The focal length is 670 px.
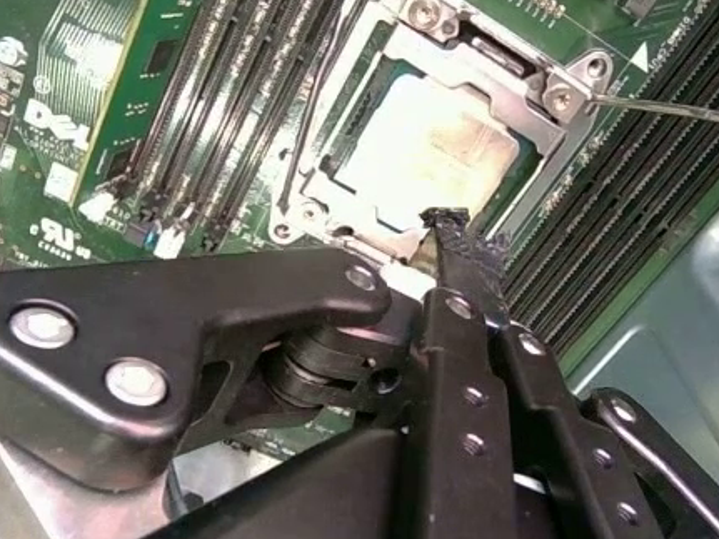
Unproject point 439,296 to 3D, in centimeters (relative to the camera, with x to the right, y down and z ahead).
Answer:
(1.5, 0.5, 12.3)

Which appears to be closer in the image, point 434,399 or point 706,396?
point 434,399

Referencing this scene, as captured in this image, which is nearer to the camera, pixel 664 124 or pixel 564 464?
pixel 564 464

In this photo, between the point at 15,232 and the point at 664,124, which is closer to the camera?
the point at 664,124

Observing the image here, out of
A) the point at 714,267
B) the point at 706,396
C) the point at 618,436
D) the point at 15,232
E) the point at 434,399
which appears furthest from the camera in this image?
the point at 15,232

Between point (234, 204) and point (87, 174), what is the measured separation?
0.151 ft

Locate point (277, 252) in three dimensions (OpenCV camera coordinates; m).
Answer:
(-0.013, -0.003, 0.110)

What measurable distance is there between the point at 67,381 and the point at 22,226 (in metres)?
0.18

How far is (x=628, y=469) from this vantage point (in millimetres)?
92

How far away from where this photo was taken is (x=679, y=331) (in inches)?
7.94

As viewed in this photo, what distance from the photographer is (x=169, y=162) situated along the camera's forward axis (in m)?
0.21

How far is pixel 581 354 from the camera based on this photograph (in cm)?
23.6

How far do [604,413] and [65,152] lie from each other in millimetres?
180

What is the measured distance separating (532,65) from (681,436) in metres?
0.11

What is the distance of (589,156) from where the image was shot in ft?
0.67

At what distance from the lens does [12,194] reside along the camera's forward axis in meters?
0.22

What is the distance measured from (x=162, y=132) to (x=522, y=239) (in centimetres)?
11.7

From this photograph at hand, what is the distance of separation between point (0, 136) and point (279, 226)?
0.291 feet

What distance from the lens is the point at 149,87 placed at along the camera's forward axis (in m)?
0.19

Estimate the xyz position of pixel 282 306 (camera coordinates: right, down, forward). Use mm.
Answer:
(-11, 5, 98)

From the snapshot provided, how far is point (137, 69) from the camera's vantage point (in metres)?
0.17

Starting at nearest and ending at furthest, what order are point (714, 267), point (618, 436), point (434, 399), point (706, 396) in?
1. point (434, 399)
2. point (618, 436)
3. point (706, 396)
4. point (714, 267)

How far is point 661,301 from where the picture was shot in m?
0.22
